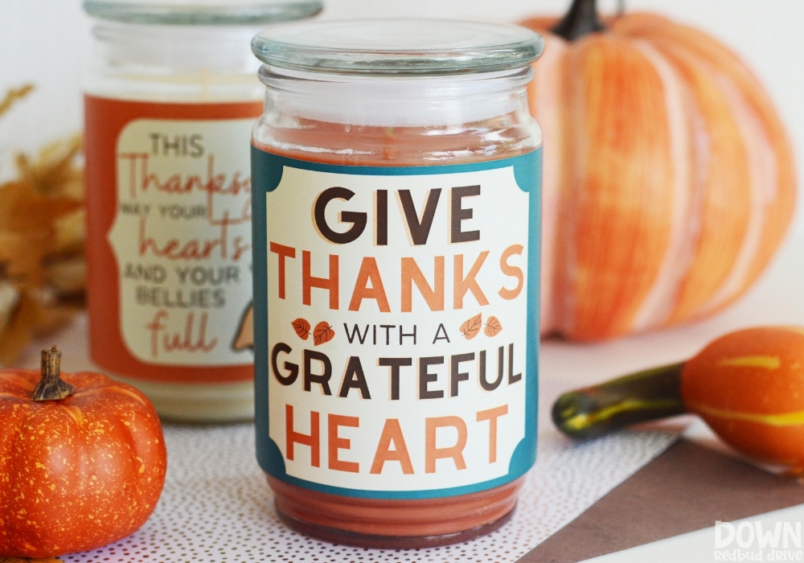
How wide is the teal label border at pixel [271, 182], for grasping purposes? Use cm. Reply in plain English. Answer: Looks like 11.2 cm.
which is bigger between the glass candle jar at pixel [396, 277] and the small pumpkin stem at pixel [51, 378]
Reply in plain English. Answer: The glass candle jar, by longest dimension.
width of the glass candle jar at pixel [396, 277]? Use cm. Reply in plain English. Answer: It measures about 9.2 cm.
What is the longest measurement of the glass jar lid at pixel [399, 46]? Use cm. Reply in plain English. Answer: close to 9.3 cm
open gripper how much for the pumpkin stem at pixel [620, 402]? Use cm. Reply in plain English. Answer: It's about 1.8 cm across.
